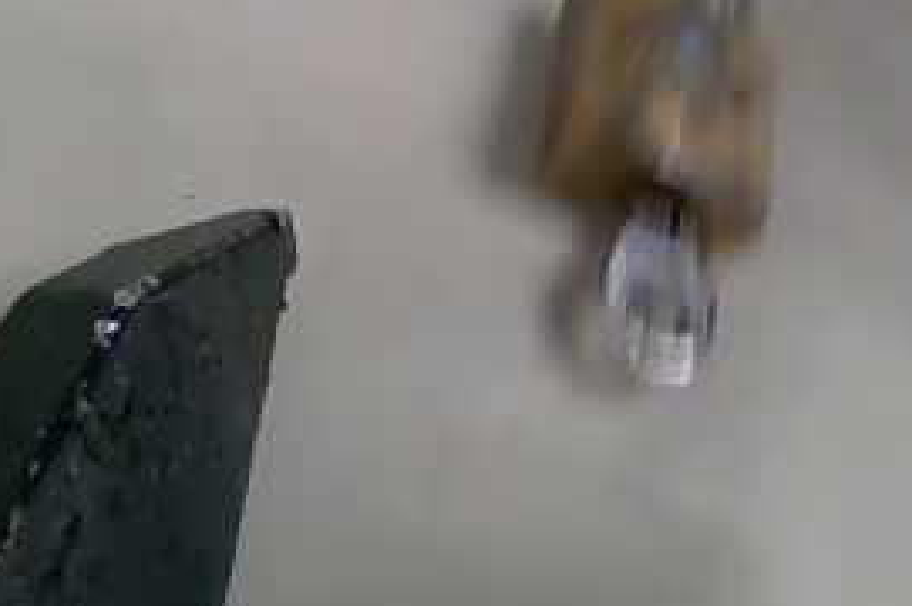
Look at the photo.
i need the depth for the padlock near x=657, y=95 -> 120 millimetres
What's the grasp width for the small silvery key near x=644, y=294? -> 10 millimetres
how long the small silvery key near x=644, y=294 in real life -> 17 millimetres
